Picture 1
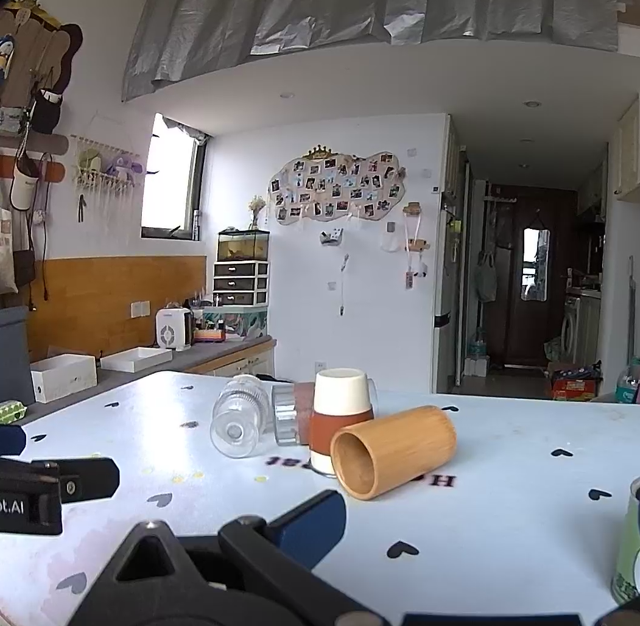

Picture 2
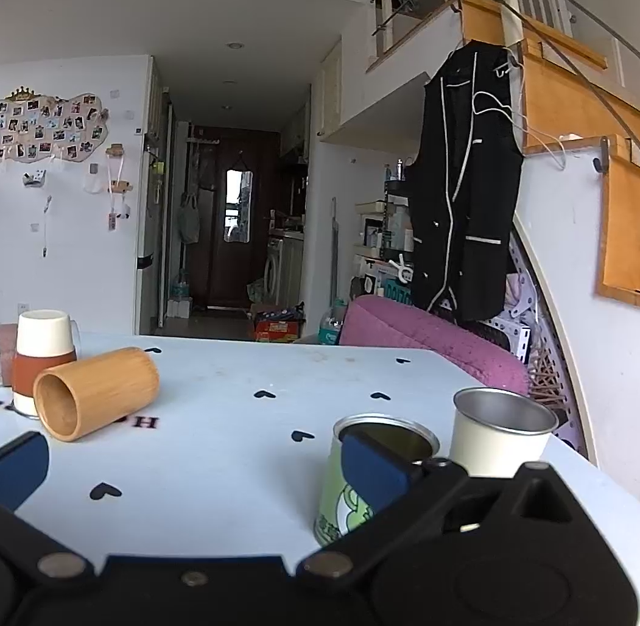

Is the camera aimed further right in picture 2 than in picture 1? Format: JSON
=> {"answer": "yes"}
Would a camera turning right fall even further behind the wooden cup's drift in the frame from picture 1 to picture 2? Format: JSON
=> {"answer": "yes"}
